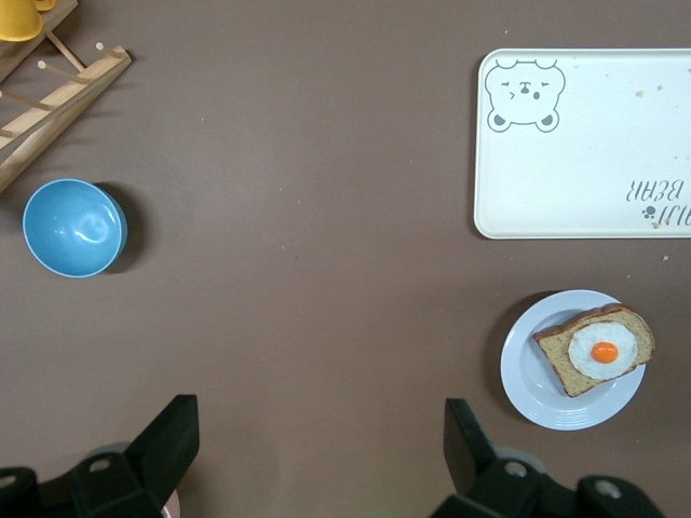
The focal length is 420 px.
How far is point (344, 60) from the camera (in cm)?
58.8
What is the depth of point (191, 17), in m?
0.577
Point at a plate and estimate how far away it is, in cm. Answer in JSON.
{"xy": [533, 387], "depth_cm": 64.0}
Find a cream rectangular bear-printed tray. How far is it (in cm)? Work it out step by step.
Position in the image: (584, 150)
Edges: (582, 50), (582, 237)
Apparent span = 237 - 50 = 187 px
Physical span ≈ 26.8 cm
Depth = focal length · physical span / apparent span = 420 · 26.8 / 187 = 60.2 cm
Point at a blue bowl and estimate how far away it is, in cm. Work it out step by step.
Position in the image: (76, 226)
Edges: (39, 261), (106, 194)
Apparent span = √((106 - 39)² + (261 - 194)²) = 95 px
Physical span ≈ 13.3 cm
Depth = focal length · physical span / apparent span = 420 · 13.3 / 95 = 58.8 cm
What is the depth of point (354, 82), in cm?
59.3
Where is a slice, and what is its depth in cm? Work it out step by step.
Position in the image: (555, 340)
Edges: (553, 366), (646, 323)
Apparent span = √((646 - 553)² + (366 - 323)²) = 102 px
Physical span ≈ 14.1 cm
Depth = focal length · physical span / apparent span = 420 · 14.1 / 102 = 58.1 cm
